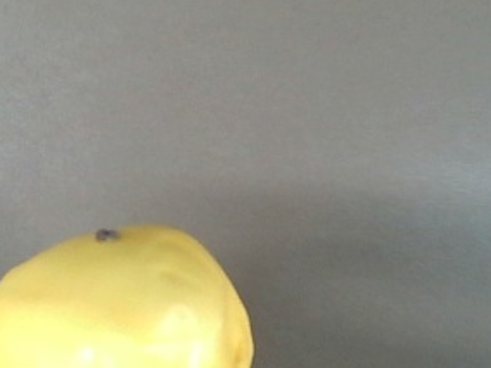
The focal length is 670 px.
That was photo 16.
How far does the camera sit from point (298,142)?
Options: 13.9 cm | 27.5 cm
27.5 cm
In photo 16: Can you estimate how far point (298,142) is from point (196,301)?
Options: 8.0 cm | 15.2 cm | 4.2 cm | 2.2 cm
15.2 cm
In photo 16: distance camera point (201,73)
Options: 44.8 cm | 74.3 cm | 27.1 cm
27.1 cm
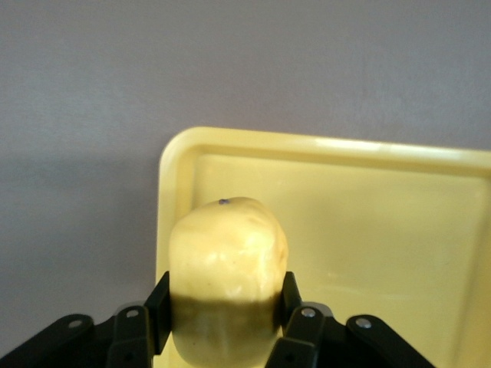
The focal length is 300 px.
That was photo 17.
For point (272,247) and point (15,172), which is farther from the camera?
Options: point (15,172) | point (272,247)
point (15,172)
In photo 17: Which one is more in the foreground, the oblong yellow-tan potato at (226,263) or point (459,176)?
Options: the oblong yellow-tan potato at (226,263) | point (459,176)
the oblong yellow-tan potato at (226,263)
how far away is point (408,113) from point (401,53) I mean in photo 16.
2.4 cm
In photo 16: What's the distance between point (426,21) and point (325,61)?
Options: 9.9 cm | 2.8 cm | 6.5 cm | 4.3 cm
4.3 cm
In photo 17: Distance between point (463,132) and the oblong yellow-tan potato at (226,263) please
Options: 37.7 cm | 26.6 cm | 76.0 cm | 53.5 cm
26.6 cm
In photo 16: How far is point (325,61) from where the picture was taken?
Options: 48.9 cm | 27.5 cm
27.5 cm
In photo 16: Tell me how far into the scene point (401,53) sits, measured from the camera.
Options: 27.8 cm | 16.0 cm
27.8 cm
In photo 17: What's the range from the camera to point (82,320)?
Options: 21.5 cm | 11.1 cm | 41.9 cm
11.1 cm
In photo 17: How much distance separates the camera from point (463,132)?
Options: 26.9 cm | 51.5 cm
26.9 cm
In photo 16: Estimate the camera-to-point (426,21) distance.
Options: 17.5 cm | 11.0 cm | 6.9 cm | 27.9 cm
27.9 cm
